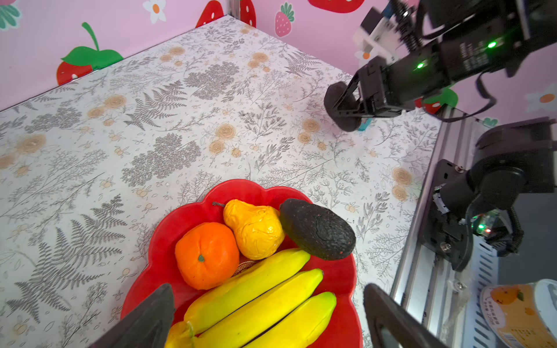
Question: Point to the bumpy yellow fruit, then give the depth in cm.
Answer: (256, 229), 22cm

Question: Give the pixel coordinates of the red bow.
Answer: There isn't a red bow in this view.

